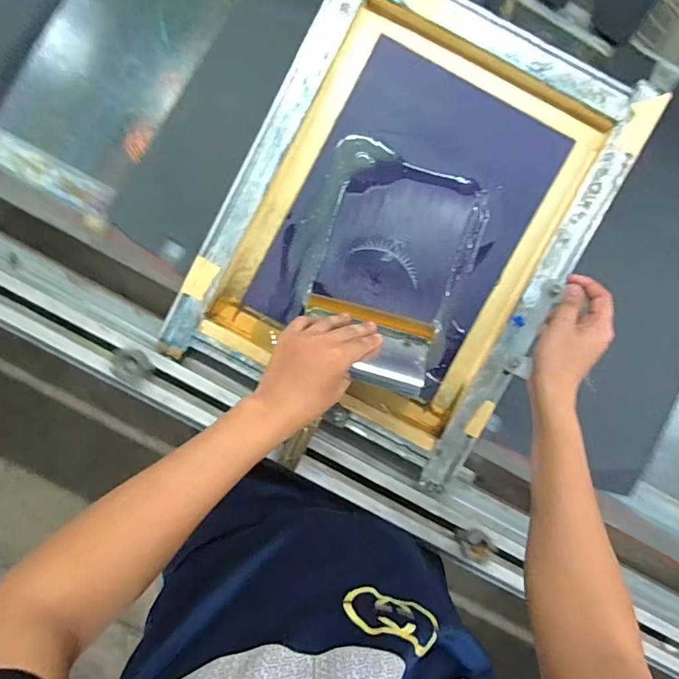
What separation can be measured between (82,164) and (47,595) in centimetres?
51.9

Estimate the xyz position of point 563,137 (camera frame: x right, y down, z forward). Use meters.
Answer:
(0.274, -0.246, 0.588)

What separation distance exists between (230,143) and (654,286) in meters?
0.67

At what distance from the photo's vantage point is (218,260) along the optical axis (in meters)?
0.60

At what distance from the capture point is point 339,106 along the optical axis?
593 mm

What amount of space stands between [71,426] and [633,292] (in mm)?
1499

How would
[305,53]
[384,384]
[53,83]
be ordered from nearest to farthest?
1. [384,384]
2. [305,53]
3. [53,83]

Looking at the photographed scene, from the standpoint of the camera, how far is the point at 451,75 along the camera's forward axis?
58.9cm

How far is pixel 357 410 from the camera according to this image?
594 millimetres

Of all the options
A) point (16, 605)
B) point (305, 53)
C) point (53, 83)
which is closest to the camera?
point (16, 605)

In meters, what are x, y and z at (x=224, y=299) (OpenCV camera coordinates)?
(-0.143, -0.050, 0.616)

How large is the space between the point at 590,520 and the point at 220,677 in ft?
1.17

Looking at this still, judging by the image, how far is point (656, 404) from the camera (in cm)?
68.5

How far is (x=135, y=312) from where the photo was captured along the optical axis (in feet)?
2.05

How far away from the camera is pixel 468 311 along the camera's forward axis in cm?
60.0

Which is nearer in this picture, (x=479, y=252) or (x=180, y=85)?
(x=479, y=252)

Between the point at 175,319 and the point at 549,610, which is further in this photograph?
the point at 175,319

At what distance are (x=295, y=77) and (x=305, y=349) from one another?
33.2 centimetres

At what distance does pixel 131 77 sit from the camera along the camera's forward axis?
0.64 meters

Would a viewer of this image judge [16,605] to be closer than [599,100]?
Yes

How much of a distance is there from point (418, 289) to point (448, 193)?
12.4cm

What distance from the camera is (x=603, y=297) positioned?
519 mm

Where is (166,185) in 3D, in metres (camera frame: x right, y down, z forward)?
(-0.221, -0.198, 0.640)
